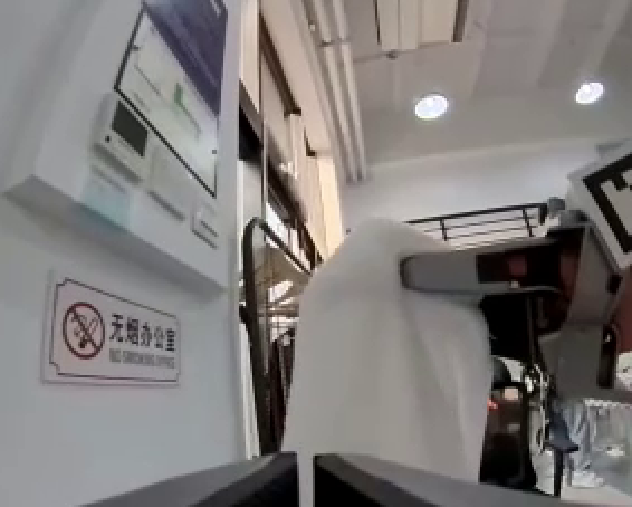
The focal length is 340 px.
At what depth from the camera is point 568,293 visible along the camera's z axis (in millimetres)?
180

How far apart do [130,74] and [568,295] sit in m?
0.56

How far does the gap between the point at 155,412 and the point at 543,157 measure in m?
7.09

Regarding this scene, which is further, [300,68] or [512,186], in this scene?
[512,186]

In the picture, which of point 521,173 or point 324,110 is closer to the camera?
point 324,110

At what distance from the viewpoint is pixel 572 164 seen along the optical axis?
5388 mm

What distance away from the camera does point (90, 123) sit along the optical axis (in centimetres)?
33.3

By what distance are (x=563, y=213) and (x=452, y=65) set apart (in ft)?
18.75

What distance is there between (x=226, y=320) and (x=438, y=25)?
15.901ft

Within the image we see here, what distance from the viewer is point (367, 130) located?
19.686 feet

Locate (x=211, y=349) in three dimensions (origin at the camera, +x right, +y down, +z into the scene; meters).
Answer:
(-0.194, 0.176, 0.585)

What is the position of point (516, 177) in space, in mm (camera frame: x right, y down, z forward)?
(3594, -1416, 5552)

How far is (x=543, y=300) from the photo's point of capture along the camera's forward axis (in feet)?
0.65

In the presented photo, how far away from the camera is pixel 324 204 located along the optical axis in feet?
16.49

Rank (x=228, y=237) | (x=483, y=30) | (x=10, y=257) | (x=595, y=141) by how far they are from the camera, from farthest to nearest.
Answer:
1. (x=595, y=141)
2. (x=483, y=30)
3. (x=228, y=237)
4. (x=10, y=257)

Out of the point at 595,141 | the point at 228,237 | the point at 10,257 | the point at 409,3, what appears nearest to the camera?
the point at 10,257

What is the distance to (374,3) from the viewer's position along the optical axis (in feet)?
12.09

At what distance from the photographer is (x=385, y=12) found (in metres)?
3.77

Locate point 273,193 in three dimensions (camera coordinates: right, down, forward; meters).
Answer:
(-0.308, -0.445, 2.442)

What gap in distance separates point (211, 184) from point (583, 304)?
2.025 ft

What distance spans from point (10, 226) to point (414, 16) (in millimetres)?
4910

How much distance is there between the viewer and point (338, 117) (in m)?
4.86
